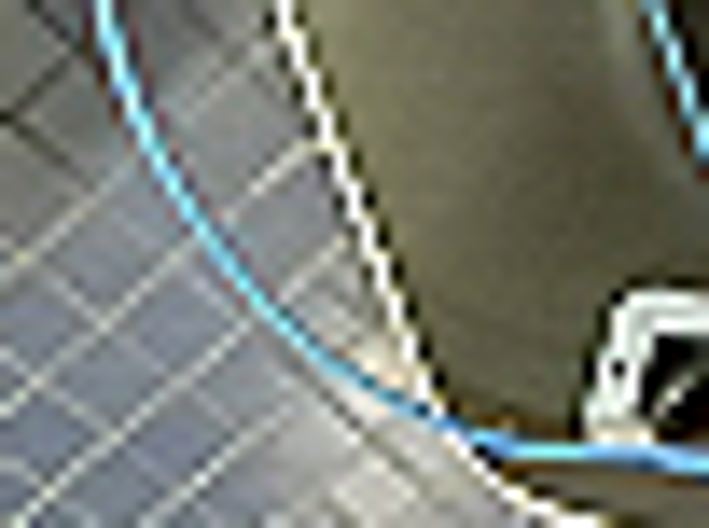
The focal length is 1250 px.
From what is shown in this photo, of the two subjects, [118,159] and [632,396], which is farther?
[118,159]

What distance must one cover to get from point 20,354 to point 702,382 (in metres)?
0.472

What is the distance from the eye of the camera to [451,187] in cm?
35.3

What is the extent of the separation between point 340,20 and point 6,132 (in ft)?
1.287

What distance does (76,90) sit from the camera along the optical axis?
2.256ft

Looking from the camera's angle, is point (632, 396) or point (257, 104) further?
point (257, 104)

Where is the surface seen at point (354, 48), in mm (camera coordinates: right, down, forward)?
(1, -57, 345)

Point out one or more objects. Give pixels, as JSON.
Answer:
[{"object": "blue cable", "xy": [284, 326]}]

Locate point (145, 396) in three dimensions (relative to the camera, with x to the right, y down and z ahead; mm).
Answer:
(-115, 77, 747)

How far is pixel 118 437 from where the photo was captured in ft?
2.480

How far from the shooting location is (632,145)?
34.9cm

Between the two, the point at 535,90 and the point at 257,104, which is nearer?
the point at 535,90

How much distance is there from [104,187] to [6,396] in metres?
0.136

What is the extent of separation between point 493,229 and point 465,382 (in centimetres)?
4.6

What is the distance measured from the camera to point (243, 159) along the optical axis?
0.699 metres

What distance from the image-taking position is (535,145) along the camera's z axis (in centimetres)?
35.0

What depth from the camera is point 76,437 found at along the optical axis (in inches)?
29.75

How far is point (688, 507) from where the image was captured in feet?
1.219
